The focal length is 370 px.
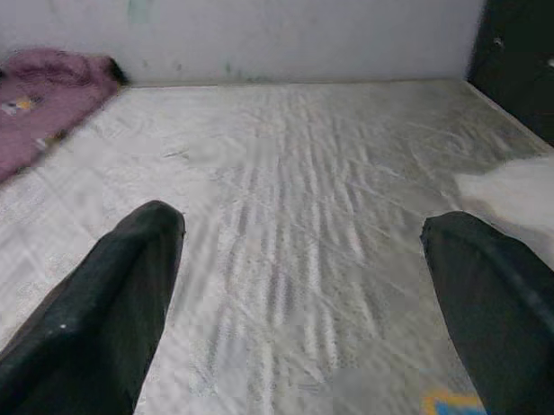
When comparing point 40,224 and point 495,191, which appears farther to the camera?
point 40,224

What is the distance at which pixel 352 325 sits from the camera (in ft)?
1.666

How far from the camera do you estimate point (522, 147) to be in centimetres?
89.9

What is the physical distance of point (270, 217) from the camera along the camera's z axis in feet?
2.321

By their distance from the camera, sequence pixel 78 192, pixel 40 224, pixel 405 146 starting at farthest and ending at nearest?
pixel 405 146 → pixel 78 192 → pixel 40 224

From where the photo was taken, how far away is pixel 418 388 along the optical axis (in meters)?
0.435

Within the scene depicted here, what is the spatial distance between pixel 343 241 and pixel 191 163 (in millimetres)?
436

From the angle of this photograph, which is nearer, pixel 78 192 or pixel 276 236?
pixel 276 236

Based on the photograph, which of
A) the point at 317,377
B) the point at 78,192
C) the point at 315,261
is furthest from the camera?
the point at 78,192

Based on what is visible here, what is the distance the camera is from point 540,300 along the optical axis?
6.3 cm

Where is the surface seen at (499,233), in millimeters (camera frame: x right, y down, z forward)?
(49, 6, 81)

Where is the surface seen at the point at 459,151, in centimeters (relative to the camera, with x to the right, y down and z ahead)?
(44.2, -13.6, 89.6)

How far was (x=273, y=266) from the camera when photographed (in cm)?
60.3

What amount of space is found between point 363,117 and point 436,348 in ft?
2.449

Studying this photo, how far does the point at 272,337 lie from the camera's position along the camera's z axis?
19.53 inches

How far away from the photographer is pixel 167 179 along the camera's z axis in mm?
836

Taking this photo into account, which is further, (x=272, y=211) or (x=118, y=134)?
(x=118, y=134)

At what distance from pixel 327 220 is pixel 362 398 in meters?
0.332

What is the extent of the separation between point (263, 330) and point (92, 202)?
1.618 ft

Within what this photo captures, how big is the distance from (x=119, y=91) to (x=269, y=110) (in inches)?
23.81

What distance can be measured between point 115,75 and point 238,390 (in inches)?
49.73

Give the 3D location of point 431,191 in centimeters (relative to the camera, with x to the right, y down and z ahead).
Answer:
(31.9, -3.2, 76.4)

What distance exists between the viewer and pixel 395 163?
86.1 centimetres
